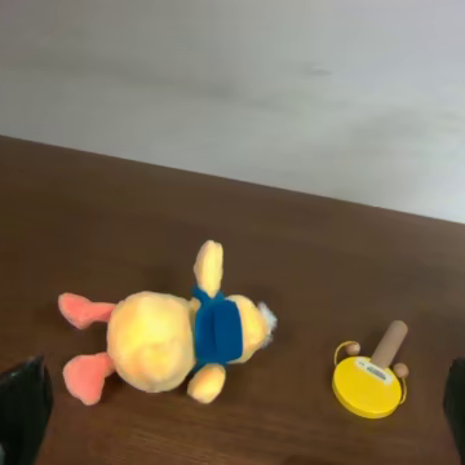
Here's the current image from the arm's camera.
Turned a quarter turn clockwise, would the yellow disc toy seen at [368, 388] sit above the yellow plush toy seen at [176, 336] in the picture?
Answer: no
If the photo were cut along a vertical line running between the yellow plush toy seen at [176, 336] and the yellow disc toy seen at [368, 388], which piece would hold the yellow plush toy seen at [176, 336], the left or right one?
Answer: left
